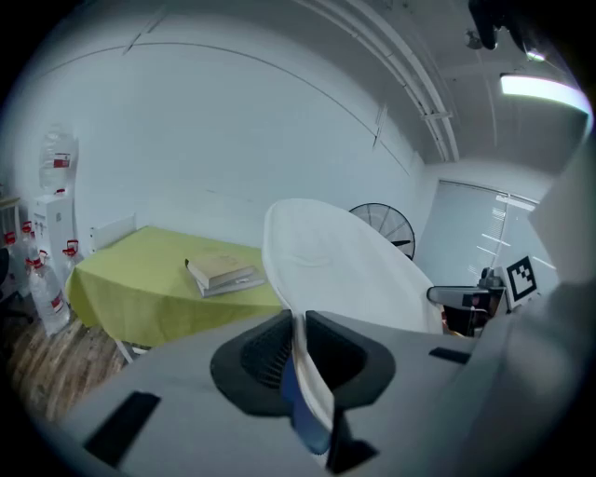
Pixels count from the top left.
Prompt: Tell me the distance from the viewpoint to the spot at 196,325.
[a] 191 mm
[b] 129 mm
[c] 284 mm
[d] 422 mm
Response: [d] 422 mm

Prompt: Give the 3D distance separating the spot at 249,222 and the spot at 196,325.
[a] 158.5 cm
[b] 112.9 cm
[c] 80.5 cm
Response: [c] 80.5 cm

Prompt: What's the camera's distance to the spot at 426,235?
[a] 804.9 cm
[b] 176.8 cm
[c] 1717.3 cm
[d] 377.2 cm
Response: [b] 176.8 cm

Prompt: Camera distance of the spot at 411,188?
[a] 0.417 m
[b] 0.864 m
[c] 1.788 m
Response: [c] 1.788 m

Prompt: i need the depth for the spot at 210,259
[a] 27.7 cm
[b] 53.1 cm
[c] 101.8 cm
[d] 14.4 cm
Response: [b] 53.1 cm

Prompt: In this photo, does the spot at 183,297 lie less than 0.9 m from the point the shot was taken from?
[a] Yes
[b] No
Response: [a] Yes

